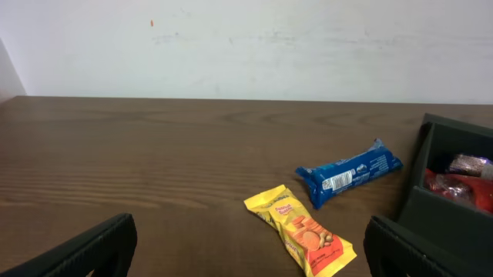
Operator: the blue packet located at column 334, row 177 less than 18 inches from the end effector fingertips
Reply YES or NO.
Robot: YES.
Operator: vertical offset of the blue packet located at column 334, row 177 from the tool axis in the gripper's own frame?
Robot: Down by 4.4 inches.
